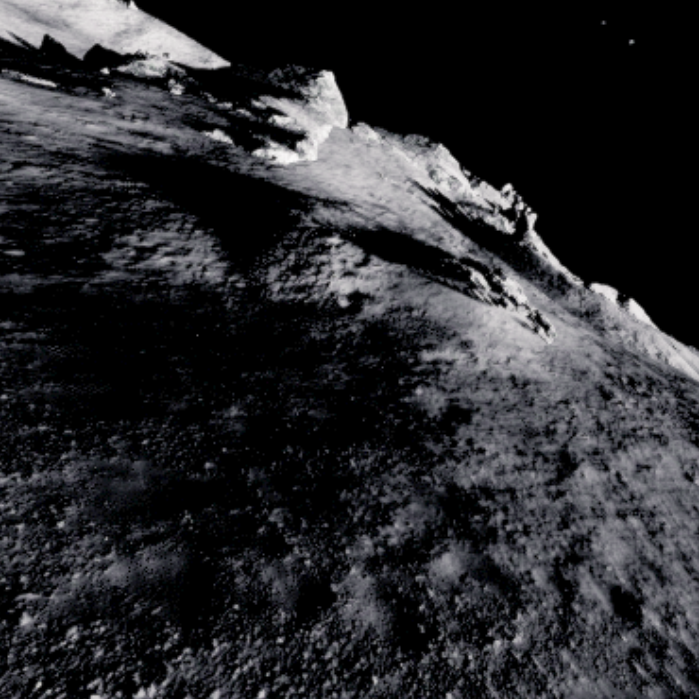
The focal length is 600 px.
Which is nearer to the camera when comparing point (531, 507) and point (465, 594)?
point (465, 594)

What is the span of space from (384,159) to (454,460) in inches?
2450

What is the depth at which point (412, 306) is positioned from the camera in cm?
2314

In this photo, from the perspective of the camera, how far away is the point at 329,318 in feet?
63.2

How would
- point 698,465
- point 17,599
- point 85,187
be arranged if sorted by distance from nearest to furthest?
point 17,599 → point 698,465 → point 85,187

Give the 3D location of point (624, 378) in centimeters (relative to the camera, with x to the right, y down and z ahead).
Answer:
(1259, 126, 2686)

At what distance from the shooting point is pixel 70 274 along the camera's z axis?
15085mm

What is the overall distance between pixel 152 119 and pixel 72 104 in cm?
596

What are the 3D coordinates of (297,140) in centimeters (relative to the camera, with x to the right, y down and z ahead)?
(-431, -1796, 5031)

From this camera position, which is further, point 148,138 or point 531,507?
point 148,138

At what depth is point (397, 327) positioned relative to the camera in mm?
20765

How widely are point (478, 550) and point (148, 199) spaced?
64.7 ft

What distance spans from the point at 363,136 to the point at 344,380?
6433 cm

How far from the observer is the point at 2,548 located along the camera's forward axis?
18.6ft

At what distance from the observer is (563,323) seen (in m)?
35.0

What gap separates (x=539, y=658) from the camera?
22.8 ft

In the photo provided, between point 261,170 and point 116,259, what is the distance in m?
25.8

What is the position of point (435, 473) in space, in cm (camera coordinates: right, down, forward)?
(158, 212, 1100)

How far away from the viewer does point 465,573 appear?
8074 millimetres

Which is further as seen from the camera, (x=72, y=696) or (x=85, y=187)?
(x=85, y=187)

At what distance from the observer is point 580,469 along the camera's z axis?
1428cm

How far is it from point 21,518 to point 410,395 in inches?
388

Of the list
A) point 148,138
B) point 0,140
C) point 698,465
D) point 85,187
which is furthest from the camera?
point 148,138
